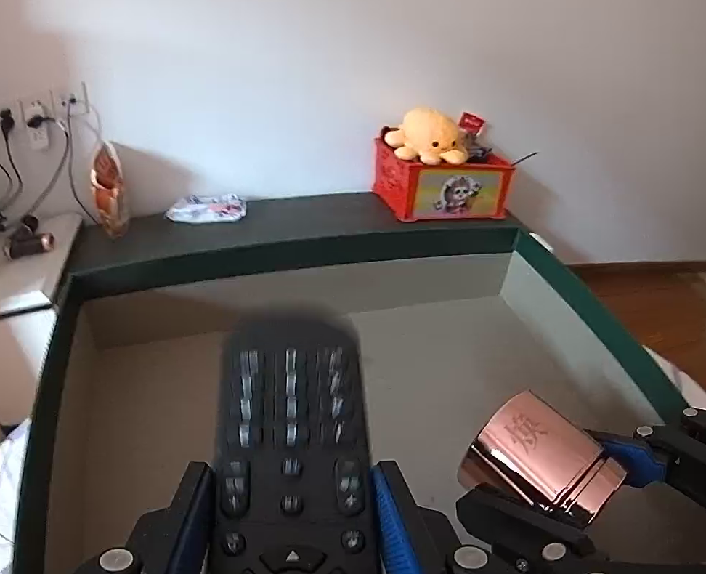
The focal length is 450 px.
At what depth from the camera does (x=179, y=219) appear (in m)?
1.037

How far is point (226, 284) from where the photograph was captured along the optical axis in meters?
0.236

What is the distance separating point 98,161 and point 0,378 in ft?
1.801

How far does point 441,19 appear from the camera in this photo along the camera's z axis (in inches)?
41.04

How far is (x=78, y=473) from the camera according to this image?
0.146 metres

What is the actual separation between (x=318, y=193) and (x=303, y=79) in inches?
12.67

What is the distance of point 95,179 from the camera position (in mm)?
853

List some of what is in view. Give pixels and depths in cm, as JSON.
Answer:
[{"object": "open box", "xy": [444, 345], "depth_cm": 26.2}]

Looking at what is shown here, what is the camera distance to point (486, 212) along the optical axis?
1.173m

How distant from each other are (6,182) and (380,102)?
989 mm

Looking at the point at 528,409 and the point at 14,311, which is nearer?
the point at 528,409

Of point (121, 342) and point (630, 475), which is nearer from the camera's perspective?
point (630, 475)

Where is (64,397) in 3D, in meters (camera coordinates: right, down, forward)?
(-0.123, 0.044, 0.159)

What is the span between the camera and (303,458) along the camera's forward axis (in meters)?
0.104

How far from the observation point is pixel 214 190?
3.660ft

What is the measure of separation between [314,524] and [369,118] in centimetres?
117.1

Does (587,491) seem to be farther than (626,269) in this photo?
No

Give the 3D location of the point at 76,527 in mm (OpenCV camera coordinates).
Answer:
(-103, 88, 126)
